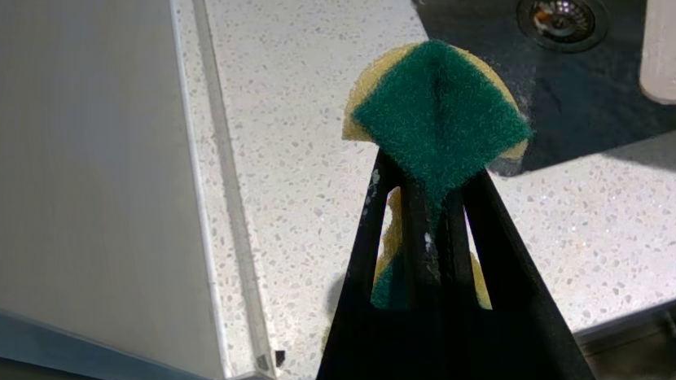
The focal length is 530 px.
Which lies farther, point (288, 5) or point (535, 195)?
point (288, 5)

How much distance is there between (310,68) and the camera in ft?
1.242

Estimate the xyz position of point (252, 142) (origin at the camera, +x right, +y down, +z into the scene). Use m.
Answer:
(-0.056, -0.031, 0.355)

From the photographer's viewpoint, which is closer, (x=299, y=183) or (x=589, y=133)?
(x=299, y=183)

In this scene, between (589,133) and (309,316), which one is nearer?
(309,316)

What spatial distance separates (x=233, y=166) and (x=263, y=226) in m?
0.046

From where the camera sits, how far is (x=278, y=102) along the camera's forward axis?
367mm

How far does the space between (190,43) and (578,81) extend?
47.9cm

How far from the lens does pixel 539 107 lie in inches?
24.02

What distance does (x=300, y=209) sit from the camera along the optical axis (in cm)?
32.9

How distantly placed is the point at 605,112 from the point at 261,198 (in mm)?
461

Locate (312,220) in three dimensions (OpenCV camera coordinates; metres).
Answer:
(-0.015, 0.018, 0.325)

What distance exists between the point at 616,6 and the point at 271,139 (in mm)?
564

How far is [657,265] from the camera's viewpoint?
11.71 inches

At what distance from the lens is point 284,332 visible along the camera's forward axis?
298 millimetres

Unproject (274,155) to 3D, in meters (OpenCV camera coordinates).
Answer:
(-0.041, -0.022, 0.348)

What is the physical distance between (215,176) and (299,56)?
11.7 cm

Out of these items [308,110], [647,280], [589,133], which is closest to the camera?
[647,280]

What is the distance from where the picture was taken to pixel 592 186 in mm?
320

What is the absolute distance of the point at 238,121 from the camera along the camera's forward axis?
364mm

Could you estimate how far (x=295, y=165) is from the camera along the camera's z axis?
34.3cm

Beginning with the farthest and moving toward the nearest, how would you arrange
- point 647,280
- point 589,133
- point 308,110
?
point 589,133, point 308,110, point 647,280

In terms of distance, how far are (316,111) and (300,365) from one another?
0.537ft
